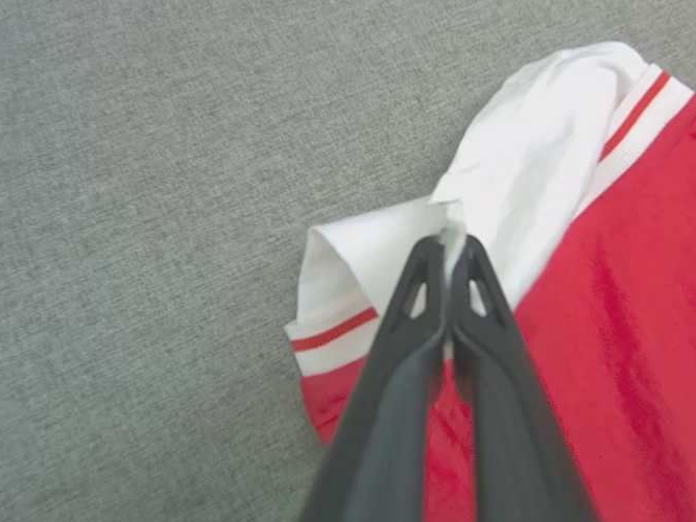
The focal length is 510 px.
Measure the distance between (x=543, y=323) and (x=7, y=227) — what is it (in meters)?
0.170

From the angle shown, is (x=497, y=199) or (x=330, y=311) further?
(x=330, y=311)

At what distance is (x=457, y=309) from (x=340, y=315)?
0.073 m

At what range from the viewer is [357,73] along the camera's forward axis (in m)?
0.184

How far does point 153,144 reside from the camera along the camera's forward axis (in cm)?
17.8

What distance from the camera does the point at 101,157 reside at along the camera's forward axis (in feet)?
0.580

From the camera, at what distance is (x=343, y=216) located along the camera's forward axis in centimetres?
17.1

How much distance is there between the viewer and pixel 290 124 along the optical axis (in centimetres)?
17.9

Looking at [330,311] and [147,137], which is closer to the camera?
[330,311]

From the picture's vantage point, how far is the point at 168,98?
182mm

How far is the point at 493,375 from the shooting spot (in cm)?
7.1

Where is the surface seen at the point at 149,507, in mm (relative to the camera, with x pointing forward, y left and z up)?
(155, 54, -68)

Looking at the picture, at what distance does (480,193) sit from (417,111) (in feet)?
0.203

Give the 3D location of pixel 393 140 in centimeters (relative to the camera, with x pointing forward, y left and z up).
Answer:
(17.7, -1.6, 4.3)

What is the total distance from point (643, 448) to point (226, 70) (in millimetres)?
189

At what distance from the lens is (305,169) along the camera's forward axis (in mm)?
175

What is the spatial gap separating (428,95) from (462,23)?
0.037m

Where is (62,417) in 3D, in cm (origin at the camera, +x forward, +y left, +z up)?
(16.0, 7.9, -4.4)

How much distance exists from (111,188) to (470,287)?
133 mm

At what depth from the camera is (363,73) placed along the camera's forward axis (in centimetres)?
18.4

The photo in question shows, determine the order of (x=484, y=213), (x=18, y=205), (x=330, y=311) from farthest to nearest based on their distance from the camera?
1. (x=18, y=205)
2. (x=330, y=311)
3. (x=484, y=213)

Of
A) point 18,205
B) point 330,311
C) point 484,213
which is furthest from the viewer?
point 18,205
